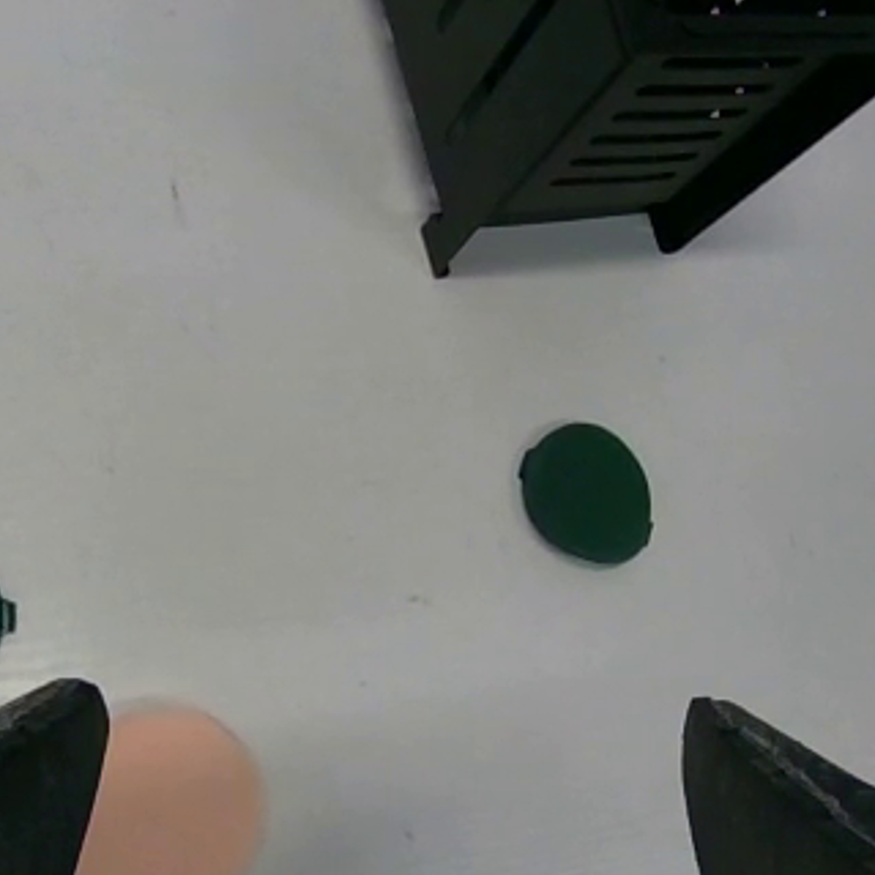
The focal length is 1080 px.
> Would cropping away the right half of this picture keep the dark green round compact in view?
No.
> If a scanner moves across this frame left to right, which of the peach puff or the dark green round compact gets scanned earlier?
The peach puff.
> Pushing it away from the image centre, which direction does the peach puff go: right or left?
Left.
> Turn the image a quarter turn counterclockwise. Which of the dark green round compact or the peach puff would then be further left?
The dark green round compact.
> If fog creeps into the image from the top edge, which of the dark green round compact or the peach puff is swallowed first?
The dark green round compact.
